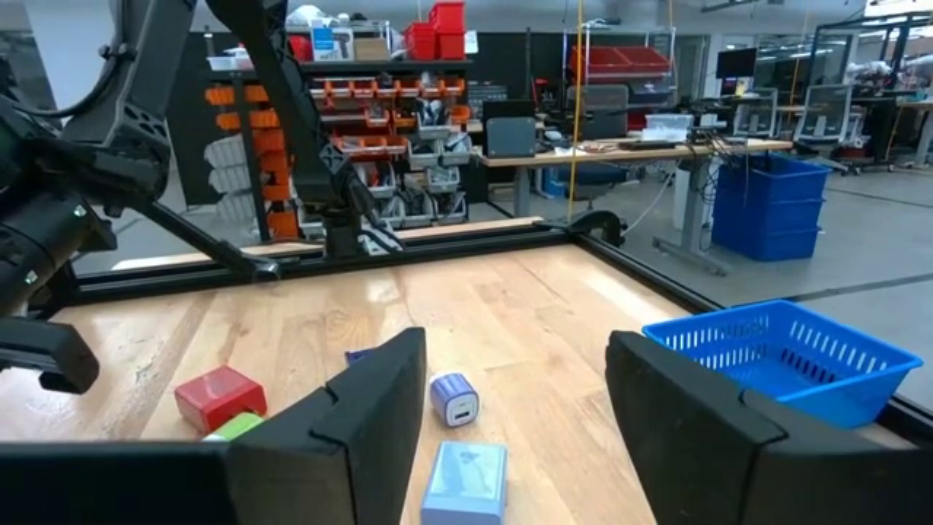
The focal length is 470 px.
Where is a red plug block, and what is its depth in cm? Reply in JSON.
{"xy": [222, 394], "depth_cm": 36.2}
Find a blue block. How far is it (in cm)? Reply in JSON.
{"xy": [464, 493], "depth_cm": 26.5}
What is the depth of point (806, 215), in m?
2.919
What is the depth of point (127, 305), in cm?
59.2
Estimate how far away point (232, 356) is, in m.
0.469
